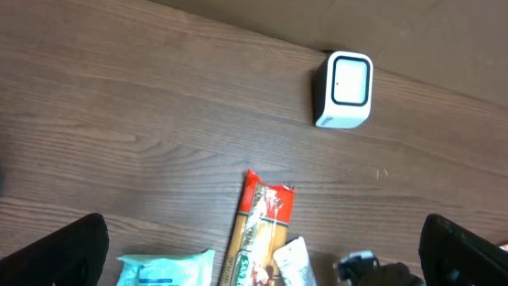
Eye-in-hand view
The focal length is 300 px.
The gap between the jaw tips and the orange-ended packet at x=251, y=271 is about 37.7 cm.
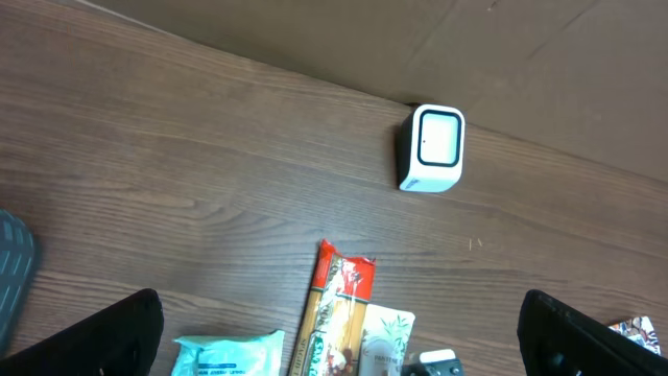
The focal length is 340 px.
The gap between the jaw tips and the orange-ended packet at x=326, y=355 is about 37.7 cm.
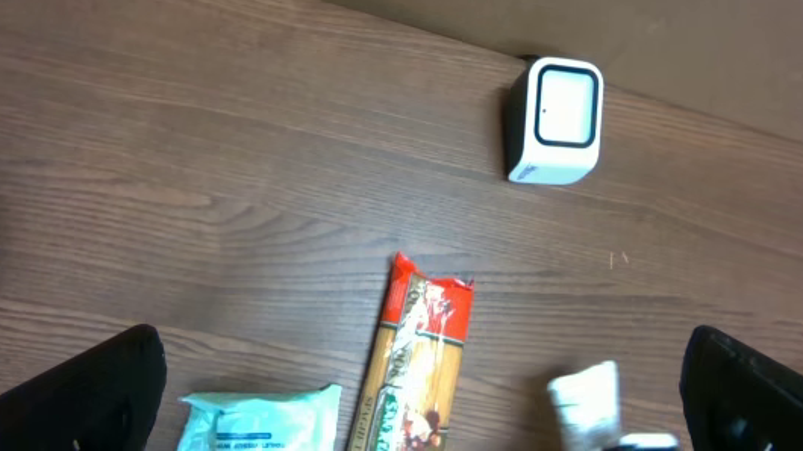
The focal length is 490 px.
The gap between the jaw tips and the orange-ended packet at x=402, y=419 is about 37.7 cm.
